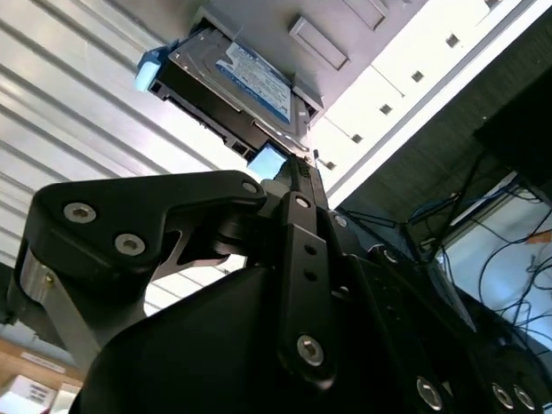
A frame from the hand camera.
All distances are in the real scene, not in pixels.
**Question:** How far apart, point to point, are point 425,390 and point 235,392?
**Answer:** ~3.7 centimeters.

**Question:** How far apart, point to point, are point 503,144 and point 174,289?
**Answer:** ~106.8 centimeters.

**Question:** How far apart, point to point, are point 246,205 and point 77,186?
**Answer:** ~4.8 centimeters.

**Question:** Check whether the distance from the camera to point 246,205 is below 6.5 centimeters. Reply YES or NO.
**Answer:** NO.

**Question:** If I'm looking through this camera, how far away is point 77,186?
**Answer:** ~8.4 centimeters.

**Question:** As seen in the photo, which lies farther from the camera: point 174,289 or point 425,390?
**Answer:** Point 174,289.

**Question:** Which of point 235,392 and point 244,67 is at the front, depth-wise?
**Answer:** Point 235,392.

